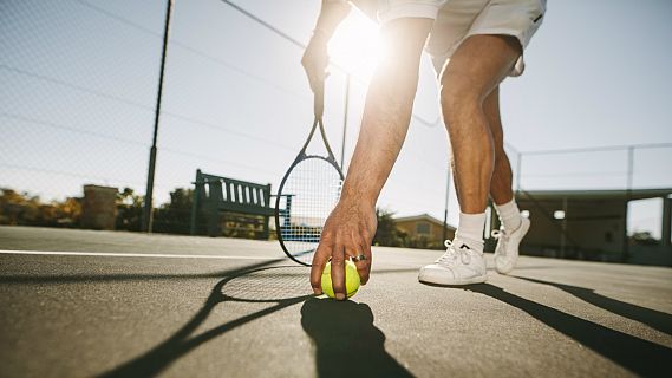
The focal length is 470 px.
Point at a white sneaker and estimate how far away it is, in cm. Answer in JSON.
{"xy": [456, 266], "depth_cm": 121.1}
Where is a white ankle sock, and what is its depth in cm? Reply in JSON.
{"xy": [471, 229], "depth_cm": 128.0}
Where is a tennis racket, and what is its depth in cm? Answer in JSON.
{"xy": [306, 194], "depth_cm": 151.5}
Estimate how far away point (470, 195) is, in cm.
129.7
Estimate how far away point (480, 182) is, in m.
1.292
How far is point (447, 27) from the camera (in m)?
1.455
